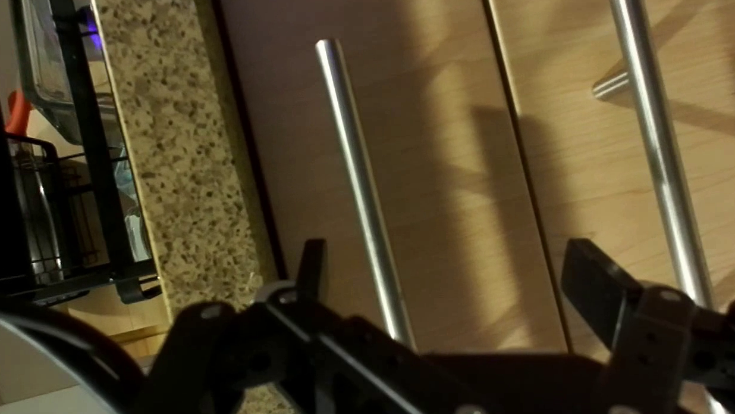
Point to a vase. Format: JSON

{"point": null}

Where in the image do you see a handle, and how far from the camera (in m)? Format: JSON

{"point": [365, 189], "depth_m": 0.174}

